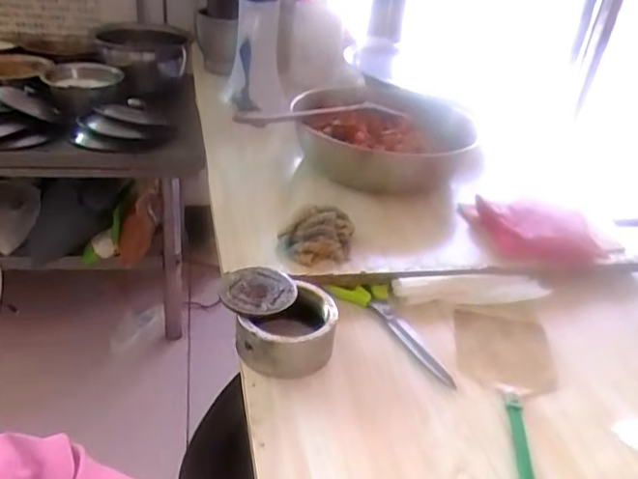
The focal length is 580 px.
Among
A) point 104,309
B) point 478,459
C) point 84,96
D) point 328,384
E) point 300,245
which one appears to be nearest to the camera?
point 478,459

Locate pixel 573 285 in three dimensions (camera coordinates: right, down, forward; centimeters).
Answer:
(32.7, 5.9, 74.2)

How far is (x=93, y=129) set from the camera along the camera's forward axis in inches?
48.88

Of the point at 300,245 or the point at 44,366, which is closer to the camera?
the point at 300,245

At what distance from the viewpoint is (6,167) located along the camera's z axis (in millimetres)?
1194

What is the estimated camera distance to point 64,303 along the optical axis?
1522mm

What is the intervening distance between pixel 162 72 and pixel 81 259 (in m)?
0.507

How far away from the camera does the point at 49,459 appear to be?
32.1 cm

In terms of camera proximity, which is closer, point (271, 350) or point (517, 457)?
point (517, 457)

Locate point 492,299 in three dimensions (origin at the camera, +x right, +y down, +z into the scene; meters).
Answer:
(0.216, 0.075, 0.721)

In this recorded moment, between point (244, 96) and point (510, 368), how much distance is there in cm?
78.2

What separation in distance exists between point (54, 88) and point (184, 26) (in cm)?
31.6

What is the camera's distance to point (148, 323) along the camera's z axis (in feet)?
5.379

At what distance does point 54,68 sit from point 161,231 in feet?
1.486

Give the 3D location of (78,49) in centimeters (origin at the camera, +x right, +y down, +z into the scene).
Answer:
(-57.0, -45.1, 137.3)

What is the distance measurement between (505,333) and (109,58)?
1.061m

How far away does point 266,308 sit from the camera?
0.602 metres

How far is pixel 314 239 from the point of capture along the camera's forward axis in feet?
2.305

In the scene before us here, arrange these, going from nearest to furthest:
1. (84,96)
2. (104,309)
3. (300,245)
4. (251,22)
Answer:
1. (300,245)
2. (251,22)
3. (84,96)
4. (104,309)

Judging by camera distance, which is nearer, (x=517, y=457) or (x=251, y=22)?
(x=517, y=457)

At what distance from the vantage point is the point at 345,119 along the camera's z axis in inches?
36.25

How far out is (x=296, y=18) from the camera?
1156 millimetres

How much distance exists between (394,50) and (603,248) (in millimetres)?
1252
